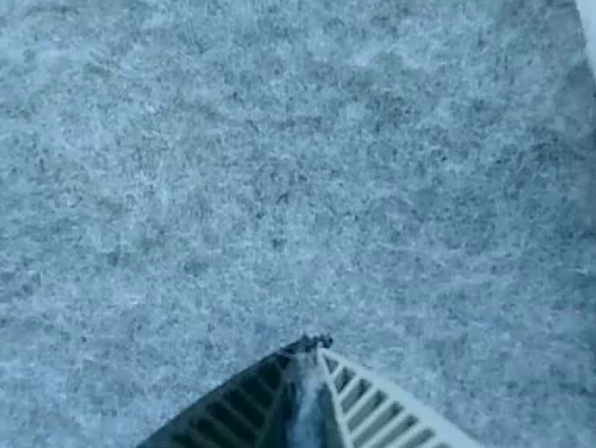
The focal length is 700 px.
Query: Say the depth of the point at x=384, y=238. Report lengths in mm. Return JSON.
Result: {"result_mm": 136}
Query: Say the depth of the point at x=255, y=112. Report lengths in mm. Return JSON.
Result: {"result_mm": 145}
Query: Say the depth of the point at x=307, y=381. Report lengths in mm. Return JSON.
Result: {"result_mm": 120}
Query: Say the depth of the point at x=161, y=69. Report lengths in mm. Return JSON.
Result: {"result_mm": 151}
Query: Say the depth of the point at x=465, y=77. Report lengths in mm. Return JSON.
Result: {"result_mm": 137}
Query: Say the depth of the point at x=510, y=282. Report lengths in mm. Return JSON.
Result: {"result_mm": 129}
